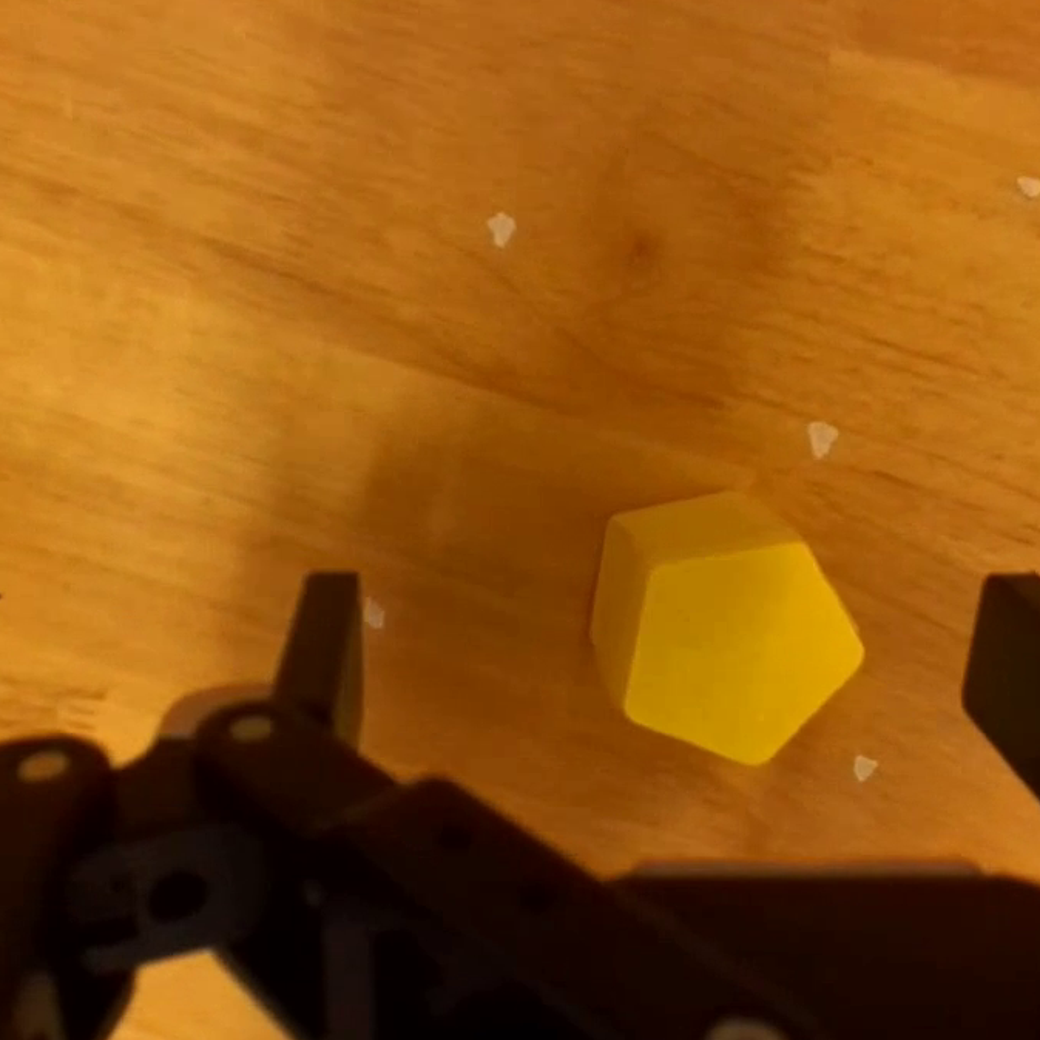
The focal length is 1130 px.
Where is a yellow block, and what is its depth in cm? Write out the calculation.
Position in the image: (746, 647)
Edge pixels: (608, 523), (808, 720)
Apparent span = sqrt((808 - 608)^2 + (720 - 523)^2) = 281 px
Real span: about 5.1 cm
Distance = focal length * real span / apparent span = 1130 * 5.1 / 281 = 20.5 cm
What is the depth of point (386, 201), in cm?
21.2
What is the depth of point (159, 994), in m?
0.243
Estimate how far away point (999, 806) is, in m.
0.240
